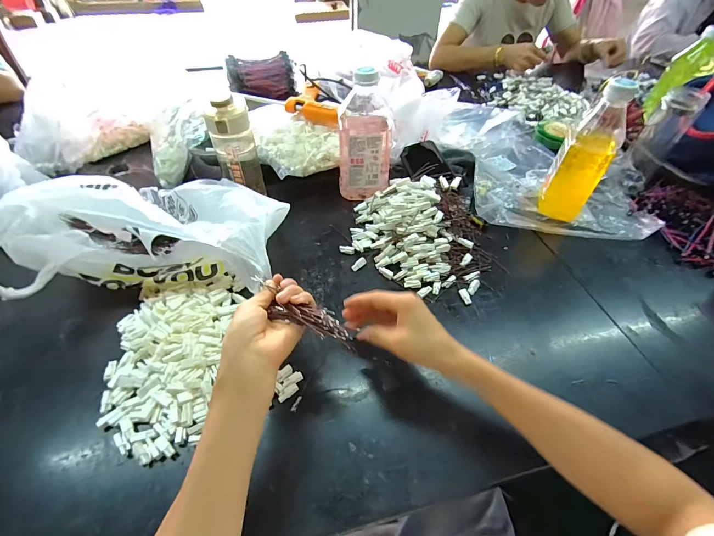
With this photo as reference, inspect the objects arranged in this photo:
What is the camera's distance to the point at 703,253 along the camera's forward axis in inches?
22.16

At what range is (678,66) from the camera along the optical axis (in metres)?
0.819

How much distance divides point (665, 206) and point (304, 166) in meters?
0.659

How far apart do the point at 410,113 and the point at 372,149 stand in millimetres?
231

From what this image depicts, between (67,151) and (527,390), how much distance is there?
943mm

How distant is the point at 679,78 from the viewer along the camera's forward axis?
0.831 meters

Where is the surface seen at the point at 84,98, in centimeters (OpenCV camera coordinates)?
(-64.5, -40.0, 80.2)

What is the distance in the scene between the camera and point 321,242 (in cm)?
59.1

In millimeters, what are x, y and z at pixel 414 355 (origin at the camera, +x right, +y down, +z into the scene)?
(60, 90, 350)

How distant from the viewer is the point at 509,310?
1.629ft

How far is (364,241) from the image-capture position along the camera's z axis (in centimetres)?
56.8

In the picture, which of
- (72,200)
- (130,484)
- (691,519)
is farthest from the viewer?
(72,200)

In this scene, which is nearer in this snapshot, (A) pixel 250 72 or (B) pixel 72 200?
(B) pixel 72 200

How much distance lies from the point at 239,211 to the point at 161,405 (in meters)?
0.257

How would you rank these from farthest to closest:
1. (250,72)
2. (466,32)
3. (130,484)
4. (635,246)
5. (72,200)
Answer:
(466,32), (250,72), (635,246), (72,200), (130,484)

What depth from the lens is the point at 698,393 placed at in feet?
1.370

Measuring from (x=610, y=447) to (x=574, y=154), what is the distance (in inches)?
17.65

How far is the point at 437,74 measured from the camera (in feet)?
3.661

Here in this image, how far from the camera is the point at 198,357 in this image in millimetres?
419

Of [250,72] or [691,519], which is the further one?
[250,72]

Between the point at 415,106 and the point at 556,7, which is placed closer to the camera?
the point at 415,106

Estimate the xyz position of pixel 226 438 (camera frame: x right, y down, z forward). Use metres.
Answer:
(-0.107, 0.139, 0.277)

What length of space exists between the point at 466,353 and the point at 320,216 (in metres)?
0.394
